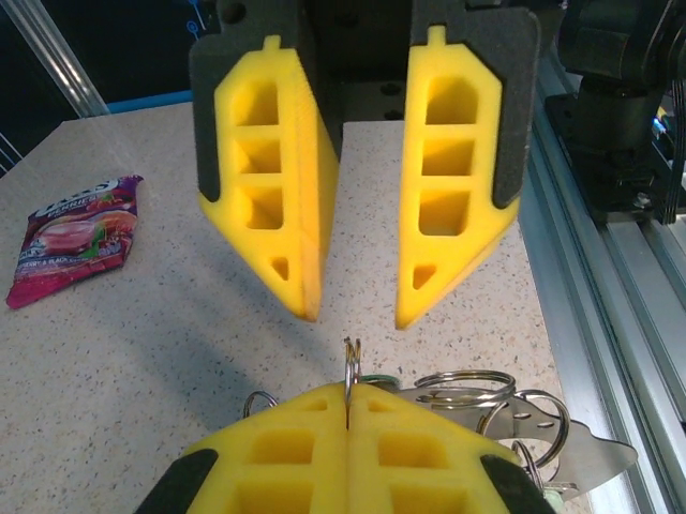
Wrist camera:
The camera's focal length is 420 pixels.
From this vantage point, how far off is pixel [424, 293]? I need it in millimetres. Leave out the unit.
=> 93
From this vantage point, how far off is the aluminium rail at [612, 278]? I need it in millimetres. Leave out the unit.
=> 293
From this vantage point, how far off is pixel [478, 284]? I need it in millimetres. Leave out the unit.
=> 312
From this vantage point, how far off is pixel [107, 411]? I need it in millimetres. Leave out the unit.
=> 301
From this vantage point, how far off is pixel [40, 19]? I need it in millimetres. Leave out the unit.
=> 657
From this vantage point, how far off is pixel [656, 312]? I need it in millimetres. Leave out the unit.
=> 268
